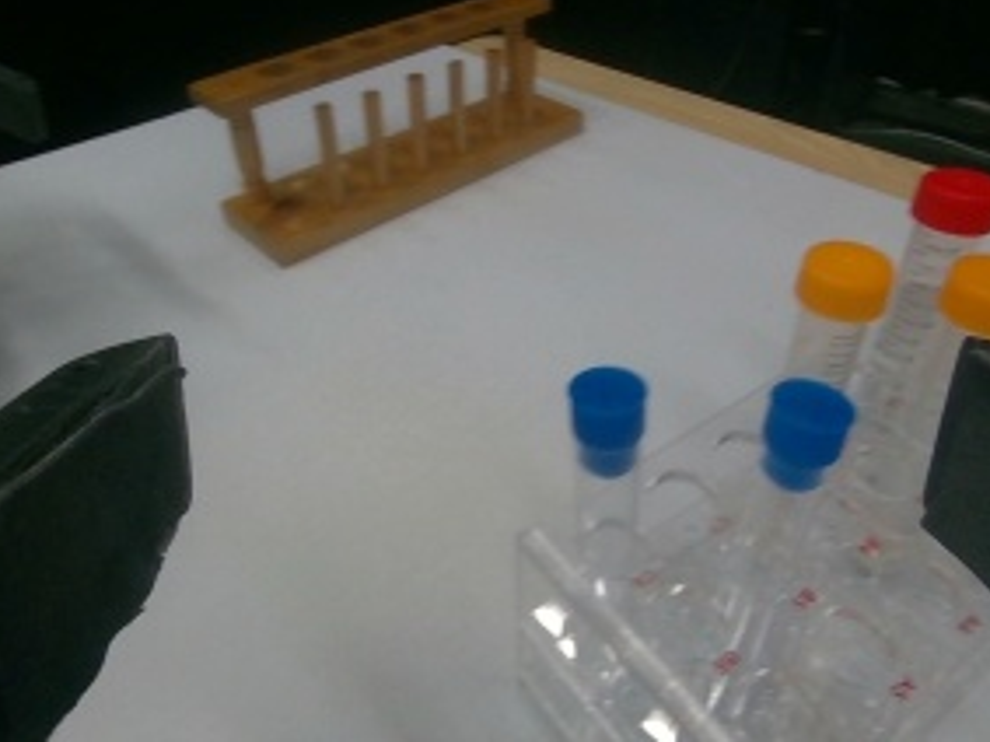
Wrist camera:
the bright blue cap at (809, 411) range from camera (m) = 0.15
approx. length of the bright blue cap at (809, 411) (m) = 0.02
